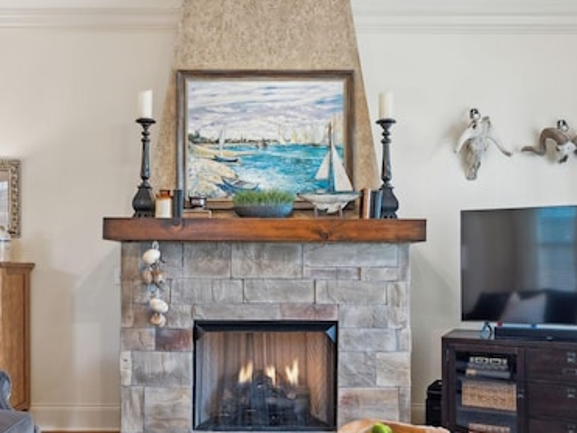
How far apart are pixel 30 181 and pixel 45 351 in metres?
1.22

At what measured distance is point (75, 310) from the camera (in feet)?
13.3

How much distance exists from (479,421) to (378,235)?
1323 mm

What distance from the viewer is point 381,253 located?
3.56 m

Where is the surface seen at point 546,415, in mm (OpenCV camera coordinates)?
(1518, 1170, 3372)

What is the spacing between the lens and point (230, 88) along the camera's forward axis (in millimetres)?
3930

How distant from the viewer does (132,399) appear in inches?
134

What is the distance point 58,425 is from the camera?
3986 millimetres

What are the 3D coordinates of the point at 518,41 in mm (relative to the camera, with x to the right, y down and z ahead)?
(1659, -1254, 4336)

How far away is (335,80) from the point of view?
12.9ft

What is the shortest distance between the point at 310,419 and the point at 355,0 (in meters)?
2.86

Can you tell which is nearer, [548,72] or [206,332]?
[206,332]

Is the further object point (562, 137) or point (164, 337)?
point (562, 137)

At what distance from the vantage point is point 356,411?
345cm

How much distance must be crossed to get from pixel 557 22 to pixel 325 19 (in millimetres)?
1731

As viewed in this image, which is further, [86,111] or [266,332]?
[86,111]

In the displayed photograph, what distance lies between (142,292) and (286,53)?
180 cm

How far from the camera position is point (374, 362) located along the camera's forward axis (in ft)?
11.4

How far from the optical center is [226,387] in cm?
357

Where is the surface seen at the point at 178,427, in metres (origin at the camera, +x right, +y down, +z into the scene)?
(-0.67, 1.28, 3.41)

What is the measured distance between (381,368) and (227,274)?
1098mm
